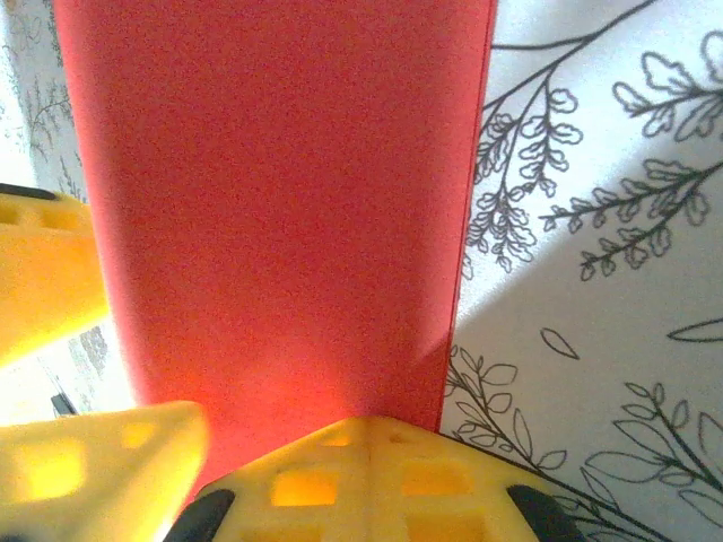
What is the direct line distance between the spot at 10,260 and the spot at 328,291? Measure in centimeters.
9.0 centimeters.
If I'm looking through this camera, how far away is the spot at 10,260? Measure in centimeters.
11.3 centimeters.
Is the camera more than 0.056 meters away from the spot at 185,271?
Yes.
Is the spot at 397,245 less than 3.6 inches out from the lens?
Yes.
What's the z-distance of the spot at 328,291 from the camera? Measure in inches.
3.3 inches.
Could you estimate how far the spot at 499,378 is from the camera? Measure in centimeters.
6.8 centimeters.
